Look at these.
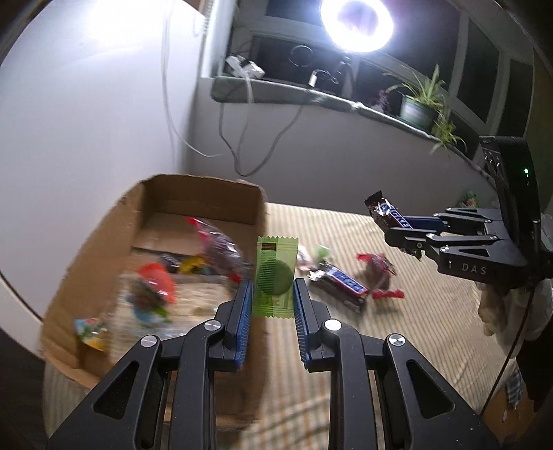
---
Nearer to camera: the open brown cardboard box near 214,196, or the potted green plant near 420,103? The open brown cardboard box
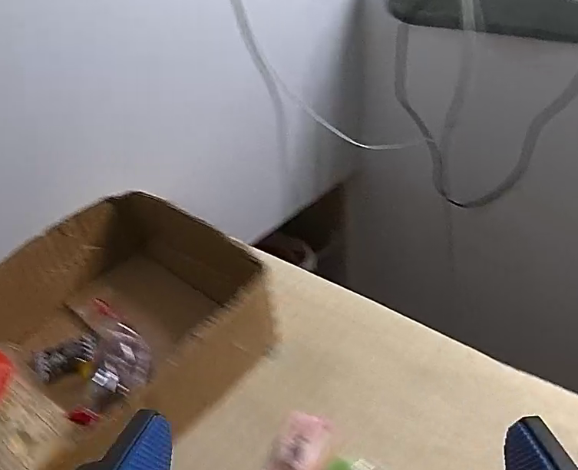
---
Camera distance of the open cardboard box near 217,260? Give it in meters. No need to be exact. 0.30 meters
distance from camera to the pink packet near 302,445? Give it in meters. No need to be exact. 0.23 meters
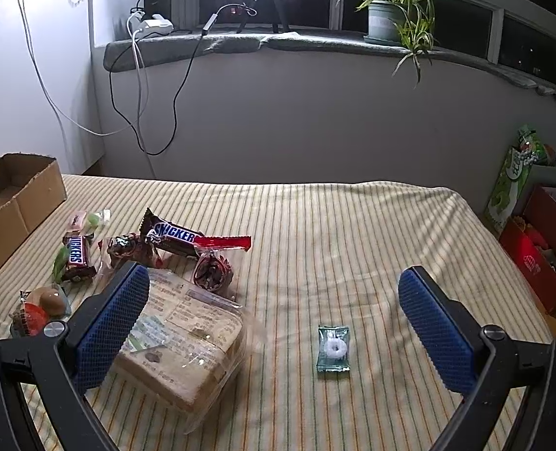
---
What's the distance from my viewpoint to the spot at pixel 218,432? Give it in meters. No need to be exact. 0.17 meters
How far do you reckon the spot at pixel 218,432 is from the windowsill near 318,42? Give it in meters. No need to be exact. 0.68 meters
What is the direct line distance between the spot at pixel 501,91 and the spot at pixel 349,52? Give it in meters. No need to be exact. 0.44 meters
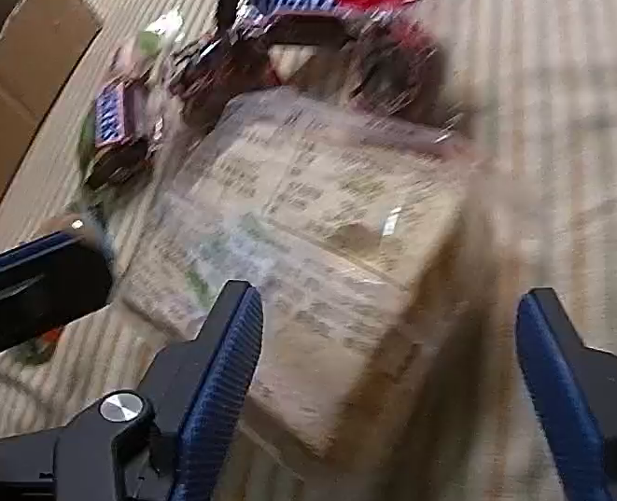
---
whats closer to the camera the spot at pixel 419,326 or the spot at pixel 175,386 The spot at pixel 175,386
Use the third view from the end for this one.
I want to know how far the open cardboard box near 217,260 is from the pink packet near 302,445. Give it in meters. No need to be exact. 0.13 meters
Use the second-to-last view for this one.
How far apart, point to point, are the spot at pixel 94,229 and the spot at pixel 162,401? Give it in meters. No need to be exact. 0.25 meters
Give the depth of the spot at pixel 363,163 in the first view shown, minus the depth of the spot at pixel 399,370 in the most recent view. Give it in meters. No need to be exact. 0.53 meters
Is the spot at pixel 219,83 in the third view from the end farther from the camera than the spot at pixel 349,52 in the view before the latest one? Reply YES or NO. NO
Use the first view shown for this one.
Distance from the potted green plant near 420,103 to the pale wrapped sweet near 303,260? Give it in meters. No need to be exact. 0.75 meters
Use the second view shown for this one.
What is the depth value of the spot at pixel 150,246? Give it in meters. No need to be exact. 0.37 meters
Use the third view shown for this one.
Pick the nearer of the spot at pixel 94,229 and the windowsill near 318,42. The spot at pixel 94,229
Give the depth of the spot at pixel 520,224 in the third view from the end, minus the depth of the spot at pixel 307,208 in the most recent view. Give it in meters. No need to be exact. 0.41 meters
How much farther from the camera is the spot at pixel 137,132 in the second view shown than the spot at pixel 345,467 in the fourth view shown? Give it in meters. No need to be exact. 0.29 meters
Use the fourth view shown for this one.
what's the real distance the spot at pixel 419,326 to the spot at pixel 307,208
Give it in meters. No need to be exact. 0.04 meters
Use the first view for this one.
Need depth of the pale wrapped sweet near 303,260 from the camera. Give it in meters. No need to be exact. 0.27 meters
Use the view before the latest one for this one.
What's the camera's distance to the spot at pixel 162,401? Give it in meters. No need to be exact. 0.16 meters
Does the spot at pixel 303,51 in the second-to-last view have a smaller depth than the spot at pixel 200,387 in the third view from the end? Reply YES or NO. NO
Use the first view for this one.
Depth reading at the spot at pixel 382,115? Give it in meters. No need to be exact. 0.54 meters
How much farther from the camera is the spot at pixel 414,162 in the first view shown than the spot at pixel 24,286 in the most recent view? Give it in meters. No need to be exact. 0.50 meters
